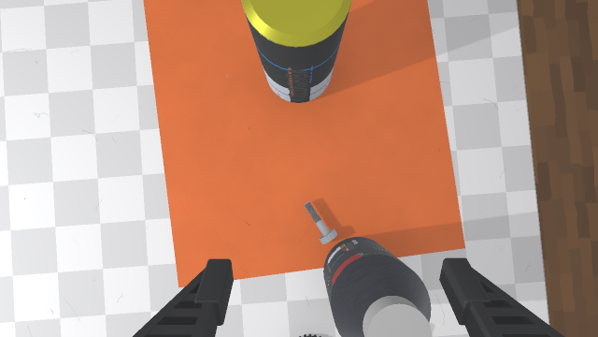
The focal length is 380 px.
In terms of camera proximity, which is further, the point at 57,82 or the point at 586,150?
the point at 586,150

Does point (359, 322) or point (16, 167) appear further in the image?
point (16, 167)

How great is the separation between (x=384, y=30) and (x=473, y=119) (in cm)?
10.3

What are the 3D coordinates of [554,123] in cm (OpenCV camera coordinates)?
(76.1, -13.5, 112.1)

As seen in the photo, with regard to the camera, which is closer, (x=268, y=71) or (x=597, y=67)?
(x=268, y=71)

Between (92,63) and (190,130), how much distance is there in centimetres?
9.9

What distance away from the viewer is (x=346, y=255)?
25.1 centimetres

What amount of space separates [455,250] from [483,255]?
0.074 feet

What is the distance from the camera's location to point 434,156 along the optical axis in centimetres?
30.5

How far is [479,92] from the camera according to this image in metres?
0.307

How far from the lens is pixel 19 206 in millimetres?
307

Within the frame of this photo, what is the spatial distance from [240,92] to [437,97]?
0.161 meters

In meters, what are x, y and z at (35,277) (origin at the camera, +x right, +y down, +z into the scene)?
(-0.213, 0.088, 0.304)

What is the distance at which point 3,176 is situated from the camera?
308 millimetres

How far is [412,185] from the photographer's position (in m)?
0.304

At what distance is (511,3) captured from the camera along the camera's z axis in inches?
12.21

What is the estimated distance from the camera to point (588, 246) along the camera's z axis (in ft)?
3.628
